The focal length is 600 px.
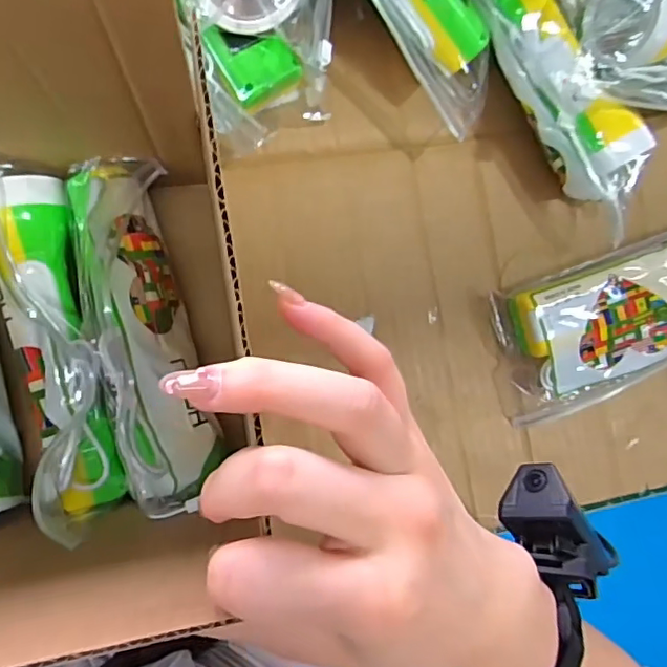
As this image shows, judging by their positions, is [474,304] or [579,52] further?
[474,304]

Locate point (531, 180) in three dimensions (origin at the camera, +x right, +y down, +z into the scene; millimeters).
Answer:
(129, -98, 391)

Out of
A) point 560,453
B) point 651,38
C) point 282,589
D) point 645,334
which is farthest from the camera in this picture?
point 560,453

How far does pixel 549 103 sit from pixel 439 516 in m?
0.276

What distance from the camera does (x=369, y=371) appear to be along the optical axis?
0.188 m

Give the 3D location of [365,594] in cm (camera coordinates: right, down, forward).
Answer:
(0.9, 6.8, 15.2)

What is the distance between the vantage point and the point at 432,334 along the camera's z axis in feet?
1.264

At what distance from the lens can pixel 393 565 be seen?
0.514 ft

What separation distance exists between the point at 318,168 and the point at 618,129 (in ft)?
0.578

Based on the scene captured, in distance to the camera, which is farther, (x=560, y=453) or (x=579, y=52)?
(x=560, y=453)

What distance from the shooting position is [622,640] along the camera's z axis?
1918 millimetres

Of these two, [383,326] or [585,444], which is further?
[585,444]

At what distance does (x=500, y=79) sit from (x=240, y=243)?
19.2 cm

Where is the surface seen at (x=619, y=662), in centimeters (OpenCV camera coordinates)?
(15.7, 18.1, 32.0)

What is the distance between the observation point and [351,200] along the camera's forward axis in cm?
37.8

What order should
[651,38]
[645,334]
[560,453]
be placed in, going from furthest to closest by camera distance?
[560,453] > [645,334] > [651,38]

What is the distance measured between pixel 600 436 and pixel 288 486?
335 mm

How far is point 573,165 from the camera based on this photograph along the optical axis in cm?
35.5

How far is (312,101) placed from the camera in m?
0.328

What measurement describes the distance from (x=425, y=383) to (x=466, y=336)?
0.042 metres

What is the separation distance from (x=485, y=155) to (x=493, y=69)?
0.051 metres

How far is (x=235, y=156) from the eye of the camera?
1.167 ft

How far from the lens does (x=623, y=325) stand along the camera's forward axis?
1.208 feet
